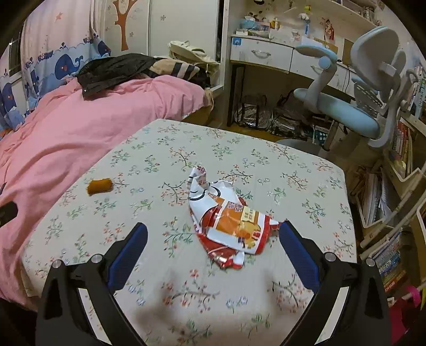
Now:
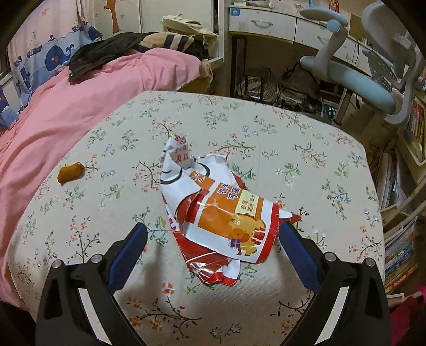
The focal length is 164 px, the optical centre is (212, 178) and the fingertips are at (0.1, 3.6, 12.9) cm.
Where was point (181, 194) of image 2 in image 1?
[206, 208]
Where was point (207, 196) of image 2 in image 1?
[221, 209]
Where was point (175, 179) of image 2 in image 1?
[200, 197]
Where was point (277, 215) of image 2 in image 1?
[268, 223]
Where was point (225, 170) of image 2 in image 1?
[232, 192]
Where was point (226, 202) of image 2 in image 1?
[234, 213]
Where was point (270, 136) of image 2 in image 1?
[264, 167]
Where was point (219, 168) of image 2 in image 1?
[227, 191]
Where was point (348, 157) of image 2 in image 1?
[326, 181]
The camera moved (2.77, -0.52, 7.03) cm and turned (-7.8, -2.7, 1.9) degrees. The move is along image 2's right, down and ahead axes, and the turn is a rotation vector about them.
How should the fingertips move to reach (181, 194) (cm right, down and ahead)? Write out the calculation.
Match in image 1: (206, 208)
Lens distortion: small
With the camera's turn undone = (206, 208) rotated by (7.8, 2.7, -1.9) degrees = (214, 185)
Disparity in x = 214 − 181 = 33 px
Pixels from centre = 214 − 212 = 2 px
Depth = (focal length × move right − pixels from centre × move ahead) / disparity = (164 × 2.77 − 2 × 7.03) / 33 = (454.28 − 14.06) / 33 = 440.22 / 33 = 13.3 cm
Right of the camera = (x − centre x) × depth / focal length = (181 − 212) × 13.3 / 164 = -2.5 cm
Down from the camera = (y − centre y) × depth / focal length = (194 − 178) × 13.3 / 164 = 1.3 cm
From the fingertips = (right, down, depth) − fingertips = (-2.5, 1.3, 13.3) − (0.1, 3.6, 12.9) = (-2.6, -2.3, 0.4) cm
Would the fingertips close on that exact spot? no
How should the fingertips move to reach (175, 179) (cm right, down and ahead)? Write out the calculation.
Match in image 1: (200, 197)
Lens distortion: small
With the camera's turn undone = (200, 197) rotated by (7.8, 2.7, -1.9) degrees = (208, 175)
Disparity in x = 208 − 175 = 33 px
Pixels from centre = 208 − 212 = -4 px
Depth = (focal length × move right − pixels from centre × move ahead) / disparity = (164 × 2.77 − (-4) × 7.03) / 33 = (454.28 − (-28.12)) / 33 = 482.4 / 33 = 14.6 cm
Right of the camera = (x − centre x) × depth / focal length = (175 − 212) × 14.6 / 164 = -3.3 cm
Down from the camera = (y − centre y) × depth / focal length = (179 − 178) × 14.6 / 164 = 0.1 cm
From the fingertips = (right, down, depth) − fingertips = (-3.3, 0.1, 14.6) − (0.1, 3.6, 12.9) = (-3.4, -3.5, 1.7) cm
Would the fingertips close on that exact spot? no
